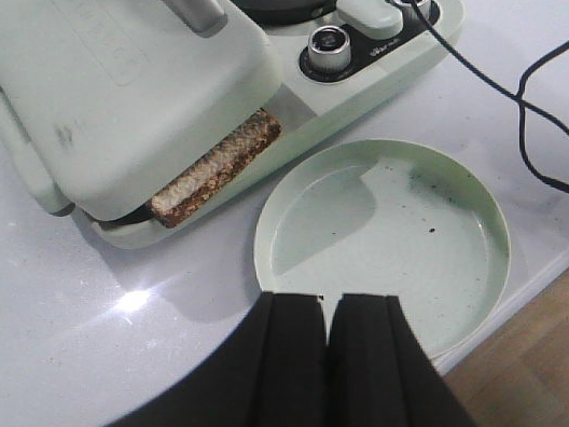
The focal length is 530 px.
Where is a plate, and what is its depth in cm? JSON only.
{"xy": [380, 217], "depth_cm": 41.1}
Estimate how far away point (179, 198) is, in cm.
34.8
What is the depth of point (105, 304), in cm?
39.5
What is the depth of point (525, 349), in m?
1.110
